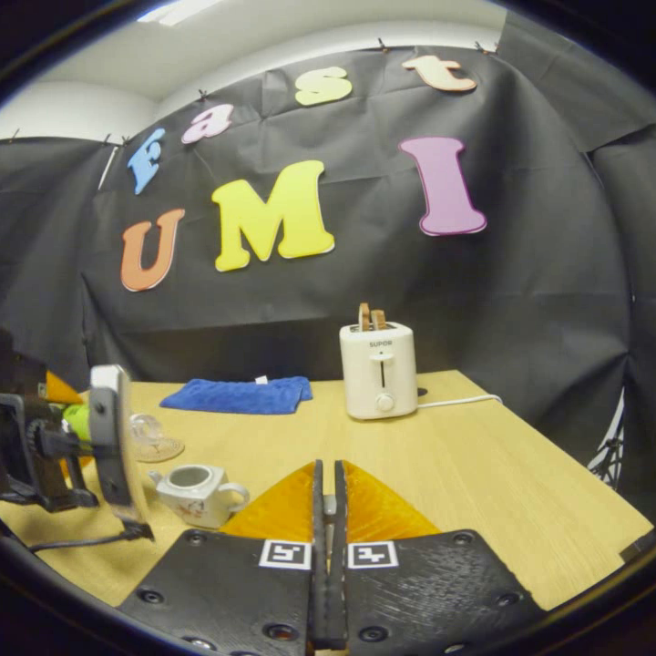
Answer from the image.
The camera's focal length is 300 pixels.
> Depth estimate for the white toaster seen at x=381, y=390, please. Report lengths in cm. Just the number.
48.1
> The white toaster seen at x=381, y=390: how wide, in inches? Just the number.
4.6
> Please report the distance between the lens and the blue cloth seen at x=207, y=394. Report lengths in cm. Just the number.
67.1
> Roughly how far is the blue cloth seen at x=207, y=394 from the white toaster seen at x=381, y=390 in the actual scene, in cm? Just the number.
42.3
